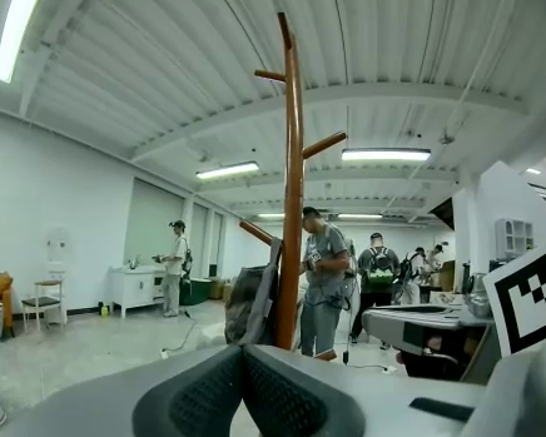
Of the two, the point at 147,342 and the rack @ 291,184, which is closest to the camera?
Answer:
The rack @ 291,184
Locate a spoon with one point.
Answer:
Not in view
